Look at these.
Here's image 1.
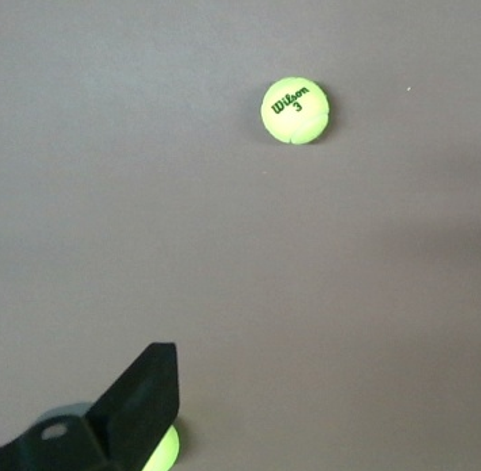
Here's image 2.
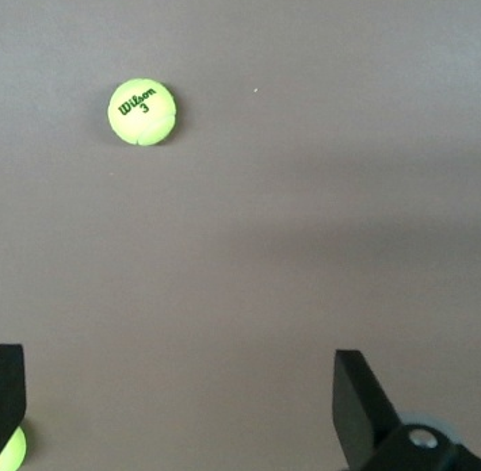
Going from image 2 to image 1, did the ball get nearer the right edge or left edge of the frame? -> right edge
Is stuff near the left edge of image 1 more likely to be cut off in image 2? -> yes
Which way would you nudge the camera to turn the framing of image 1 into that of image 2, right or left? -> right
